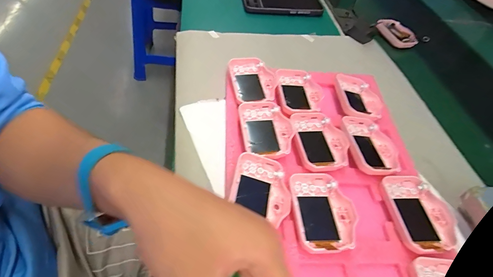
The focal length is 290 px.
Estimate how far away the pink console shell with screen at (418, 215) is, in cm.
30.2
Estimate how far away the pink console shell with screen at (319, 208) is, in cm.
29.1
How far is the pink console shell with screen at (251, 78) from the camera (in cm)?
40.0
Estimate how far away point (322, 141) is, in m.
0.34
